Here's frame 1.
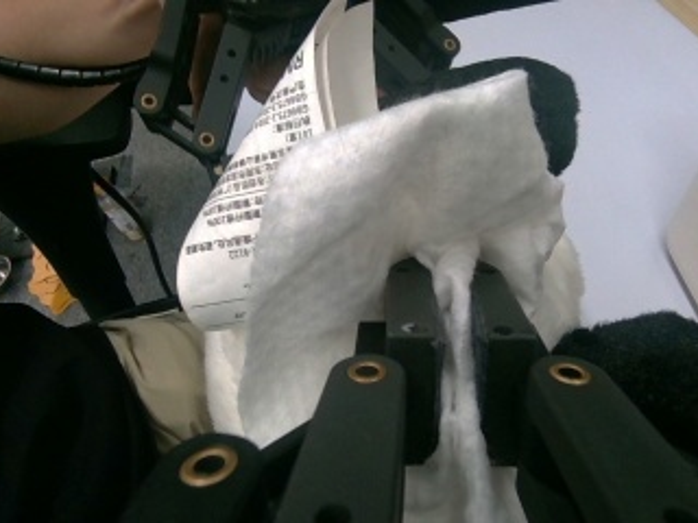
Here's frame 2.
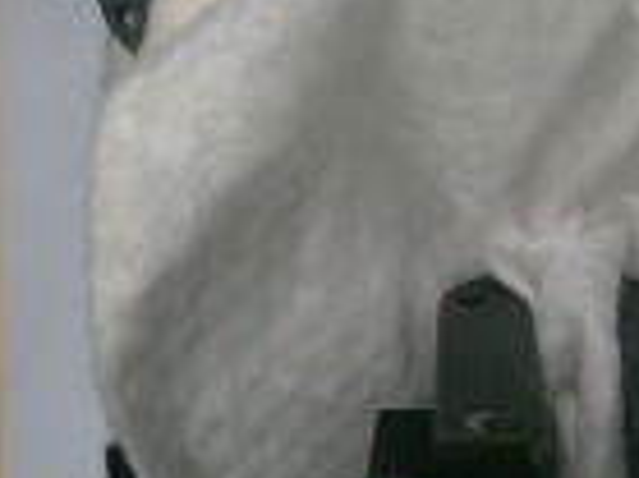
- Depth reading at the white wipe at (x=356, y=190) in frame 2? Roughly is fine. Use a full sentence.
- In camera coordinates, the white wipe at (x=356, y=190) in frame 2 has a depth of 11 cm.
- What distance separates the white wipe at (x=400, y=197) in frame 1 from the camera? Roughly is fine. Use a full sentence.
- The distance from the camera to the white wipe at (x=400, y=197) in frame 1 is 9 cm.
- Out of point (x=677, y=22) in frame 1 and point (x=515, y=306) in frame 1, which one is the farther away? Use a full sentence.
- Given point (x=677, y=22) in frame 1 and point (x=515, y=306) in frame 1, the farther one from the lens is point (x=677, y=22) in frame 1.
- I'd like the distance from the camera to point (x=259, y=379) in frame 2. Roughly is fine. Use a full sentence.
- The depth of point (x=259, y=379) in frame 2 is 11 cm.
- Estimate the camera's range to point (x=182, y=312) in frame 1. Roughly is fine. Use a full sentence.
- The camera is separated from point (x=182, y=312) in frame 1 by 49 cm.
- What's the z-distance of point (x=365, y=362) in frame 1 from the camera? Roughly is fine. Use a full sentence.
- From where the picture was taken, point (x=365, y=362) in frame 1 is about 7 cm away.
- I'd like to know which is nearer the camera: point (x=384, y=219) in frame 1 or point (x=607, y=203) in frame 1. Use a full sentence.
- Weighing point (x=384, y=219) in frame 1 against point (x=607, y=203) in frame 1 for camera distance, the nearer is point (x=384, y=219) in frame 1.
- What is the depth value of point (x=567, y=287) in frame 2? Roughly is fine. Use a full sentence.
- Point (x=567, y=287) in frame 2 lies at roughly 10 cm from the camera.
